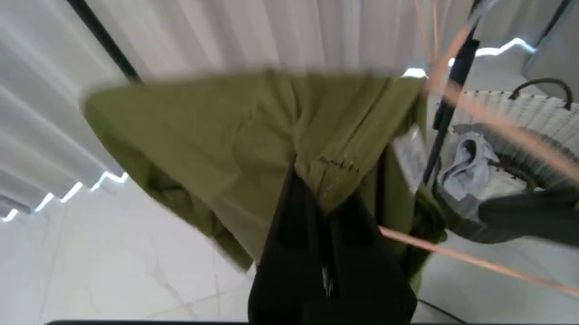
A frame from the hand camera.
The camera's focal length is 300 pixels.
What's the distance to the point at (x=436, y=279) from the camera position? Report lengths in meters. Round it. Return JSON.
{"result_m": 1.05}

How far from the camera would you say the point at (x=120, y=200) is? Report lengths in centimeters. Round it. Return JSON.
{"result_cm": 150}

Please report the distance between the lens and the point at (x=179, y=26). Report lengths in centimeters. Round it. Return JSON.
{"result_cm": 111}

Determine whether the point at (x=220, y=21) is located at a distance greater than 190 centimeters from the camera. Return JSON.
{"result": false}

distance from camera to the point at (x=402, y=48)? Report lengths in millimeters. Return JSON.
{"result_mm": 1437}

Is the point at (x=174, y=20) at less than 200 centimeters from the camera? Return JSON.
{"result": true}

